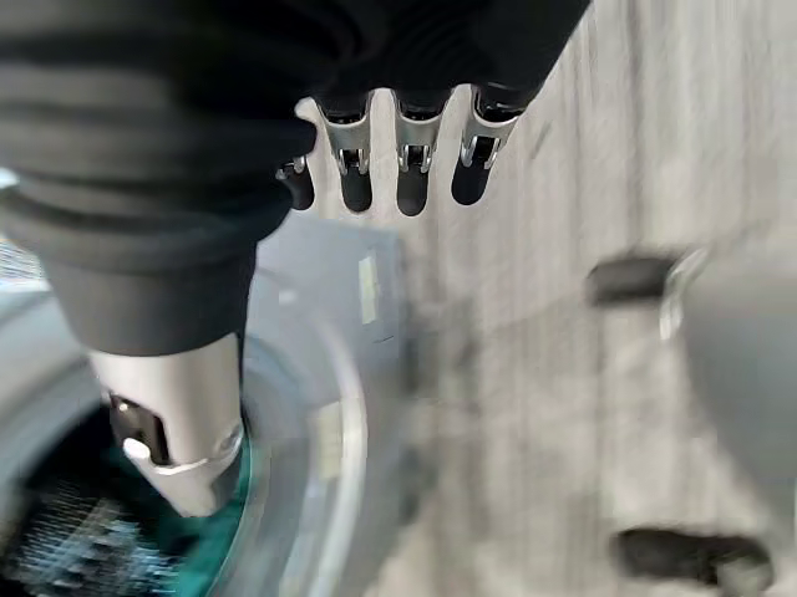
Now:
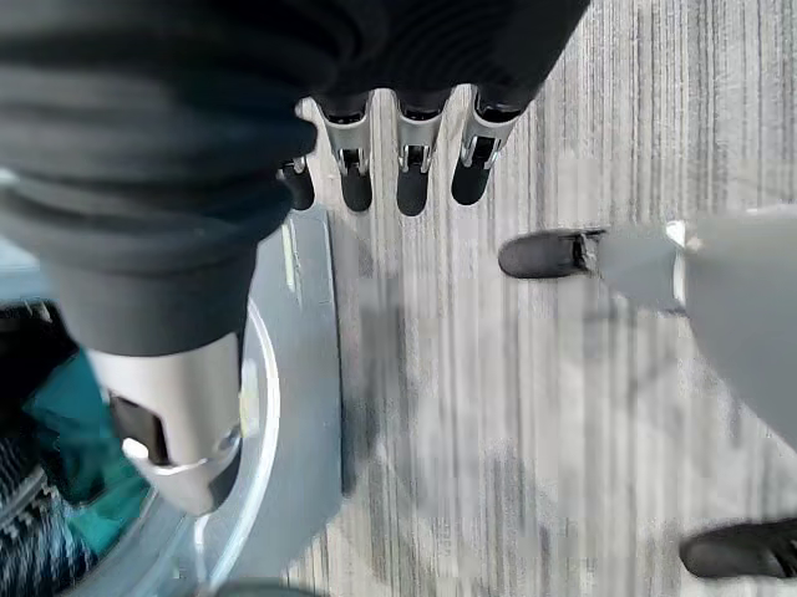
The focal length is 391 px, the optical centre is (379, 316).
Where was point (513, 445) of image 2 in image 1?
[595, 480]
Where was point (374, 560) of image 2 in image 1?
[438, 588]
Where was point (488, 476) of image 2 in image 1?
[567, 510]
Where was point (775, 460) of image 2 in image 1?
out of view
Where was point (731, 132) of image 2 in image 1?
out of view
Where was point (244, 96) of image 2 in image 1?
on the gripper
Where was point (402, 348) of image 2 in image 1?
[474, 375]
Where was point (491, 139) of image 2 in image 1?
on the gripper
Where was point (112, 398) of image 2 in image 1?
on the gripper
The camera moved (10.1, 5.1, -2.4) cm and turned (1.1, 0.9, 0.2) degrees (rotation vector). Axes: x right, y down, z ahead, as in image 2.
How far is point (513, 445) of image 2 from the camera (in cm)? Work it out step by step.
Same point in image 1: (595, 480)
Lens distortion: small
With the camera's turn undone = (595, 480) rotated by (-1.1, -0.9, -0.2) degrees = (589, 487)
Parallax in x = 589 - 513 = 76 px
Pixels from centre = 589 - 379 = 210 px
Depth = (focal length * move right - pixels from centre * move ahead) / parallax = (391 * 10.1 - 210 * (-2.4)) / 76 = (3949.1 - (-504)) / 76 = 4453.1 / 76 = 58.6 cm
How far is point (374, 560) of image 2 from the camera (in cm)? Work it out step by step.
Same point in image 1: (438, 588)
Lens distortion: small
With the camera's turn undone = (438, 588) rotated by (-1.1, -0.9, -0.2) degrees = (433, 598)
Parallax in x = 433 - 374 = 59 px
Pixels from centre = 433 - 379 = 54 px
Depth = (focal length * move right - pixels from centre * move ahead) / parallax = (391 * 10.1 - 54 * (-2.4)) / 59 = (3949.1 - (-129.6)) / 59 = 4078.7 / 59 = 69.1 cm
